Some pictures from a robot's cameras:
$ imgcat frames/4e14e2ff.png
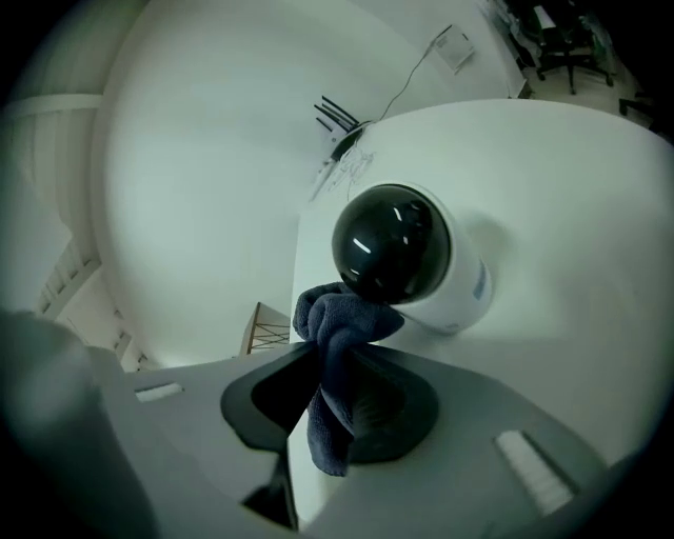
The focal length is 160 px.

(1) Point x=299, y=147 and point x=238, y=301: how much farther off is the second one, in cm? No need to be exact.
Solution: 59
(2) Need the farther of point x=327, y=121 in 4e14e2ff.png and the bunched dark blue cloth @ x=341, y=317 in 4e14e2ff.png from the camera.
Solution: point x=327, y=121 in 4e14e2ff.png
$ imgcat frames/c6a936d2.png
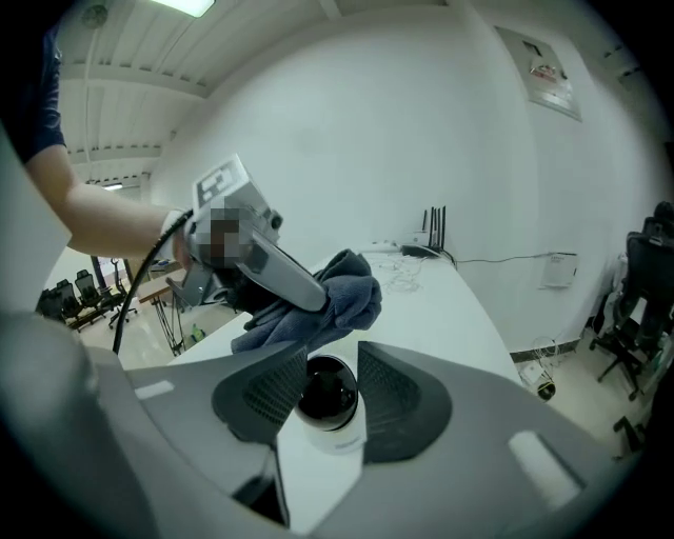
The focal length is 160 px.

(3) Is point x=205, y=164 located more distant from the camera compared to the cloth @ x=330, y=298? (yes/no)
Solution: yes
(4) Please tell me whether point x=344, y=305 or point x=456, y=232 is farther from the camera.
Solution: point x=456, y=232
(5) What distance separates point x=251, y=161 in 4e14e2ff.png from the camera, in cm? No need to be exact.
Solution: 75
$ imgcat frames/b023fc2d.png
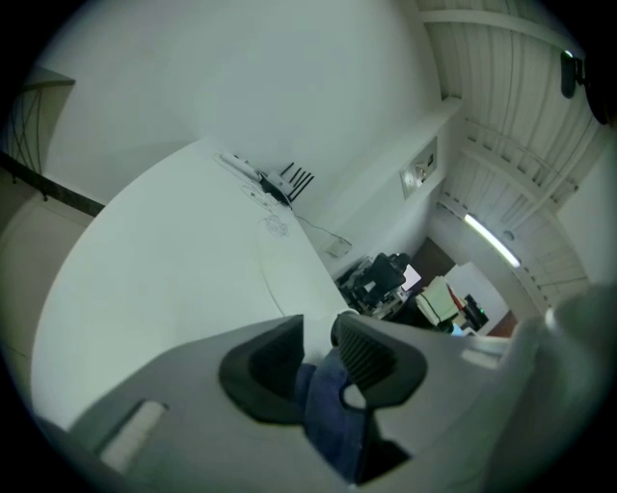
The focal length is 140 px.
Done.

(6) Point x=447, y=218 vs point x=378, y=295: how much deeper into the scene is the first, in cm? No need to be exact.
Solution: 74
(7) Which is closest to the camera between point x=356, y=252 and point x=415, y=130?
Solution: point x=415, y=130
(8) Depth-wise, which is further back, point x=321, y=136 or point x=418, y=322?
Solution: point x=418, y=322
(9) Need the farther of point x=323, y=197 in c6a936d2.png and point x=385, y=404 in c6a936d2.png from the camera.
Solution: point x=323, y=197 in c6a936d2.png
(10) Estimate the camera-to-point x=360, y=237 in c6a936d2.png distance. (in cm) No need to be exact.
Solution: 101
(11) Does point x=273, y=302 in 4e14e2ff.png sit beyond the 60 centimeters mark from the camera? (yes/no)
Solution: yes
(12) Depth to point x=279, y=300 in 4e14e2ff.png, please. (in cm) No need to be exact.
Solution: 140
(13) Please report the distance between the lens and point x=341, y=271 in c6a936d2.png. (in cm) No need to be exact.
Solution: 13
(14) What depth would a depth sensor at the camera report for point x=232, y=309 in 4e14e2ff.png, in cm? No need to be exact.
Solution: 138
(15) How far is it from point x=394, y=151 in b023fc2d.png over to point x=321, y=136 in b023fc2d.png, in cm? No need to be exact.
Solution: 67
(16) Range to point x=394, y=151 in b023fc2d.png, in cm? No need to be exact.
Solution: 101
